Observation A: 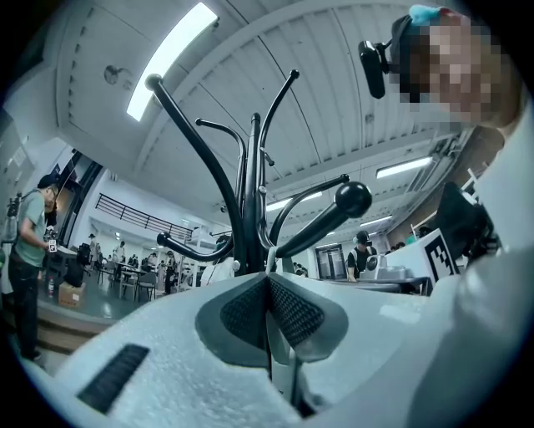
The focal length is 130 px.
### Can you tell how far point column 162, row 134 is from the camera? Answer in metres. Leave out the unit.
1.28

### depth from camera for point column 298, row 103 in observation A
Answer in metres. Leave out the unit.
1.12

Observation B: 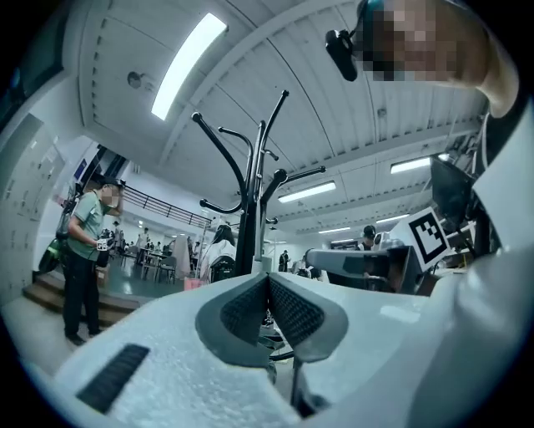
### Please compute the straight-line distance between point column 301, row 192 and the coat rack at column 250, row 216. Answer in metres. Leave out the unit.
2.20

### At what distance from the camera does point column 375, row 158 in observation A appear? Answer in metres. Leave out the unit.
1.56

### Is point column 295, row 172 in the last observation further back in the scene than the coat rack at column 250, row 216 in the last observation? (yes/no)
Yes.

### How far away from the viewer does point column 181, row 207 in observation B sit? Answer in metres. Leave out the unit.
5.76

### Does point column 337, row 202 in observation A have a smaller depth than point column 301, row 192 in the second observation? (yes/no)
Yes.

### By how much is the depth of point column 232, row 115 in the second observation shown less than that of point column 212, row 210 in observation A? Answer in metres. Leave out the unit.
1.66

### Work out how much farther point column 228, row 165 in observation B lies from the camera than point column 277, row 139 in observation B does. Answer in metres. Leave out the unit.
0.53

